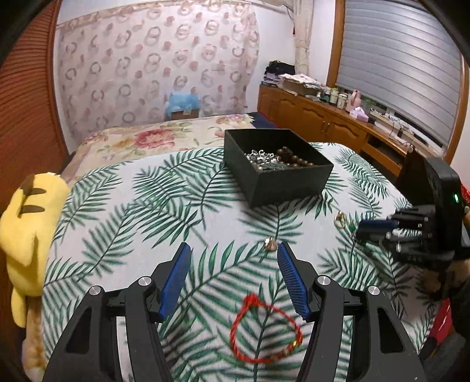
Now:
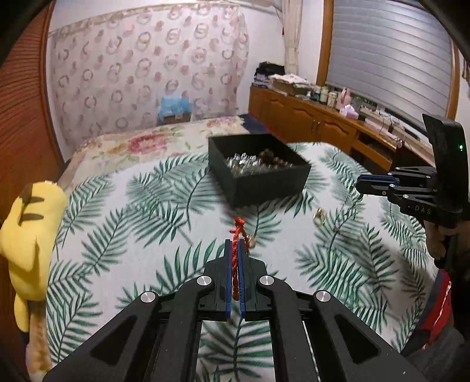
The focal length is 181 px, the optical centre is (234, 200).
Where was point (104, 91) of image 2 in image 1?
[112, 84]
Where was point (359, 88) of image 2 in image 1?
[369, 90]
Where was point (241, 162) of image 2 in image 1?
[259, 159]
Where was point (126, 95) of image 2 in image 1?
[134, 89]
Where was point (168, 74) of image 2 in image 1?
[177, 69]
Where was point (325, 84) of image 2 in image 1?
[336, 85]
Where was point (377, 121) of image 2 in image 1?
[386, 124]
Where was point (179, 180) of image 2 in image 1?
[192, 175]
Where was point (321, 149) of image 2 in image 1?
[337, 150]
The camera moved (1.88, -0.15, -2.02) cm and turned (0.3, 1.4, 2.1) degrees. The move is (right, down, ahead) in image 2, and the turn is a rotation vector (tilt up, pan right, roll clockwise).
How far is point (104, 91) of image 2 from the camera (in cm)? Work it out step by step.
In image 1: (112, 84)
Lens distortion: too large to triangulate
Estimated depth ~ 126.3 cm
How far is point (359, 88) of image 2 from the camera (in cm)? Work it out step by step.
In image 1: (369, 90)
Lens distortion: too large to triangulate
Estimated depth ~ 119.8 cm
